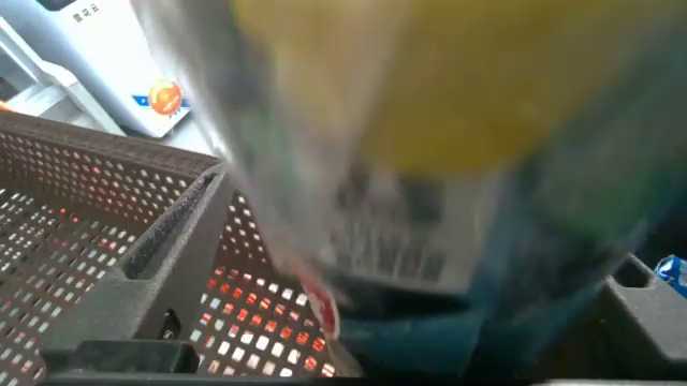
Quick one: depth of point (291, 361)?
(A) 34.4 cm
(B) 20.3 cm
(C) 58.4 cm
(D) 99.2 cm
B
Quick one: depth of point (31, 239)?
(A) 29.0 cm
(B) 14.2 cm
A
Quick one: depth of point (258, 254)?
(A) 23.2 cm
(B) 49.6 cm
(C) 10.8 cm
A
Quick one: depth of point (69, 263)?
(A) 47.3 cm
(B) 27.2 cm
B
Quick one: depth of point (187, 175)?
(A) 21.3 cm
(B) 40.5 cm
A
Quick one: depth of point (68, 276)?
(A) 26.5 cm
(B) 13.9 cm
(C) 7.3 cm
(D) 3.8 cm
A
